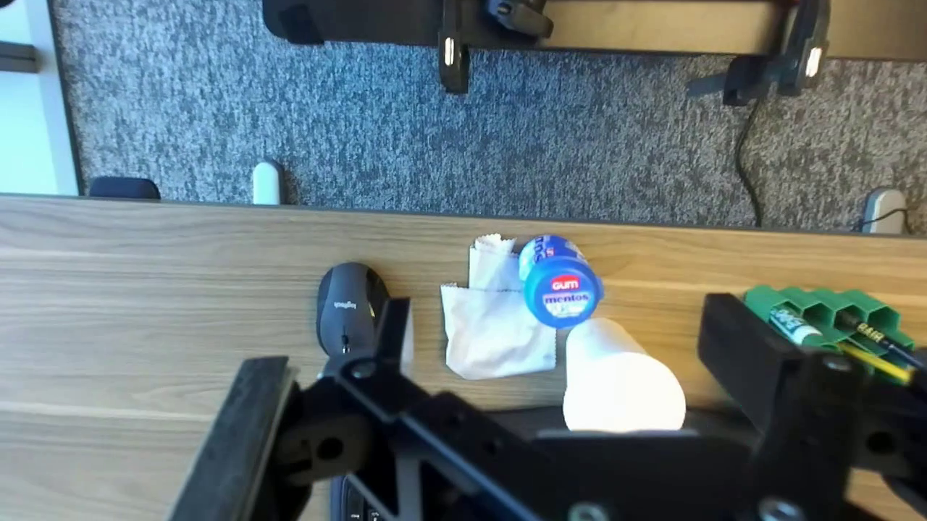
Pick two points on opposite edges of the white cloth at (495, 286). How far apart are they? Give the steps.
Actual span: about 13.6 cm
Edges: (492, 234), (502, 376)
Apparent span = sqrt((502 - 492)^2 + (376 - 234)^2) = 142 px
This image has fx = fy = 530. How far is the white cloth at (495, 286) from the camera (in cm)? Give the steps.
Depth = focal length * actual span / apparent span = 530 * 13.6 / 142 = 50.8 cm
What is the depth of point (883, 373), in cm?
40.6
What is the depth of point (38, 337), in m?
0.547
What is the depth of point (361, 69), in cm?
115.4
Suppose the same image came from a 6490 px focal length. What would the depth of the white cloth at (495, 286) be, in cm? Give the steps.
Depth = focal length * actual span / apparent span = 6490 * 13.6 / 142 = 621.6 cm
